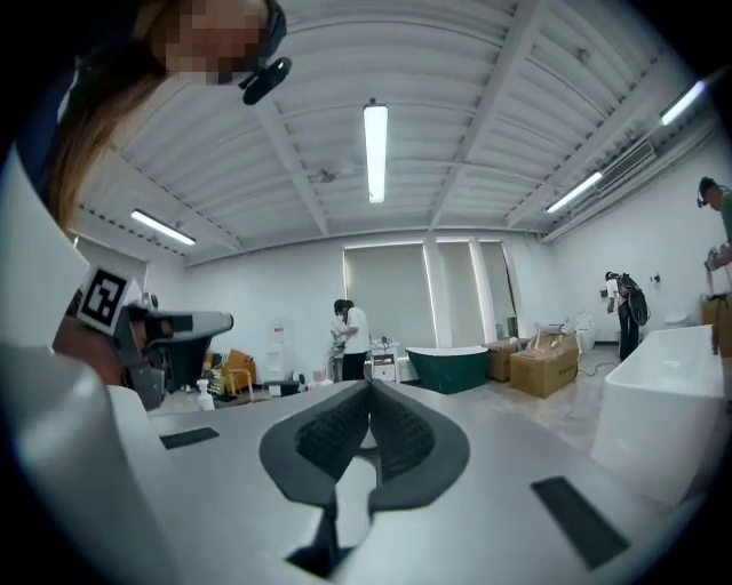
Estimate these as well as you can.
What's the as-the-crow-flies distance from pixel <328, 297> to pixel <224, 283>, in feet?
8.8

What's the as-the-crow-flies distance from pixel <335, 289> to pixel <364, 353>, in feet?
5.1

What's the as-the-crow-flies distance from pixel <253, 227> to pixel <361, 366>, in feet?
10.9

